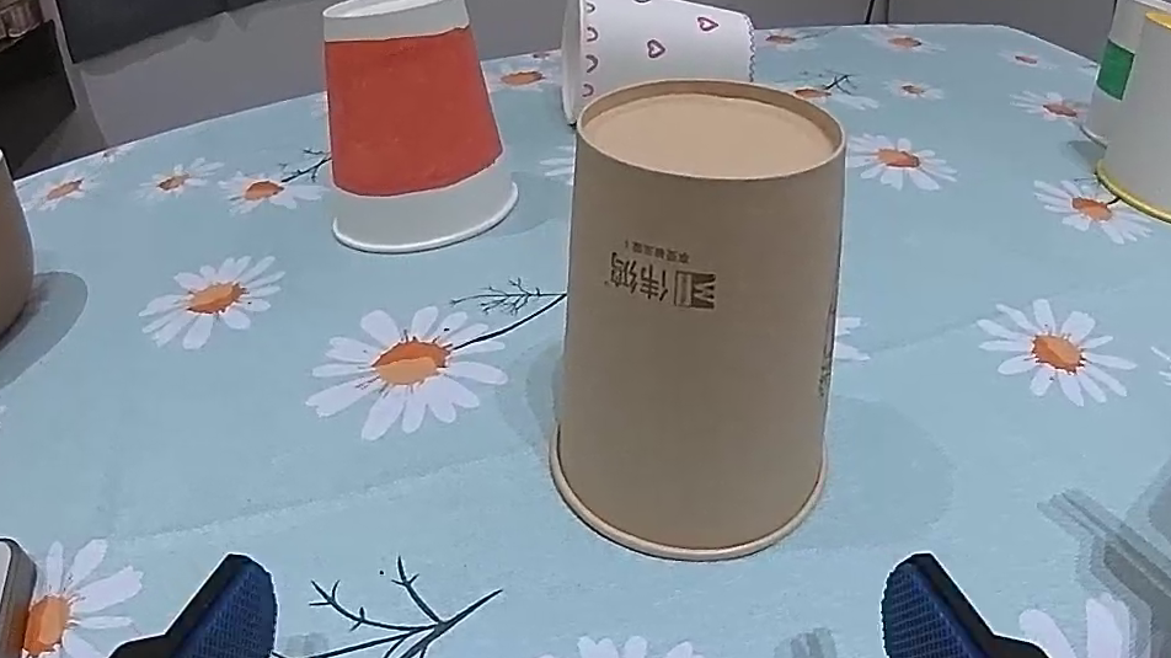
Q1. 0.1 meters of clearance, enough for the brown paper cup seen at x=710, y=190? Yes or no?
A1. Yes.

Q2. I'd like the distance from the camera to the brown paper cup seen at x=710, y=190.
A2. The brown paper cup seen at x=710, y=190 lies at roughly 12.0 centimeters from the camera.

